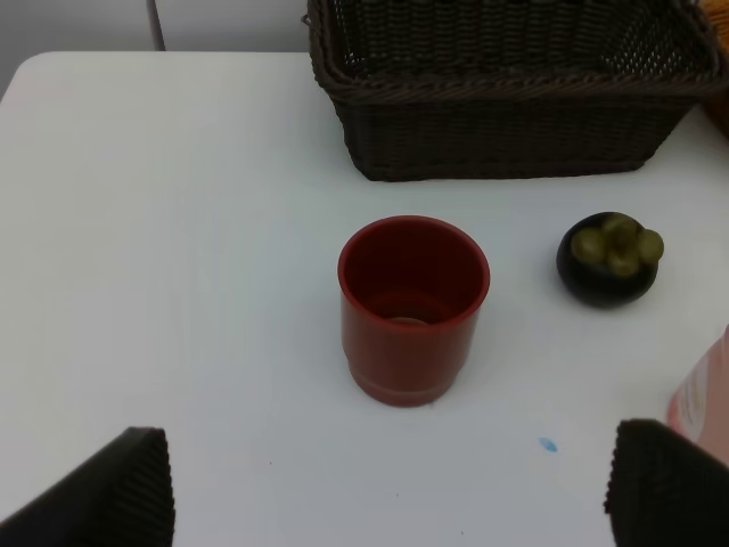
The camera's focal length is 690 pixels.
depth from camera for point (538, 282)
In cm, please.
47.5 centimeters
Which object, point (629, 143) or point (73, 454), has more distance to the camera?
point (629, 143)
For this image, is the camera closer to point (412, 187) or not, when compared with point (401, 464)?
no
Say whether point (399, 365) is located less than 65 centimeters from the camera that shot this.
yes
What's the depth of point (453, 415) in this frame, in cm?
40.9 centimeters
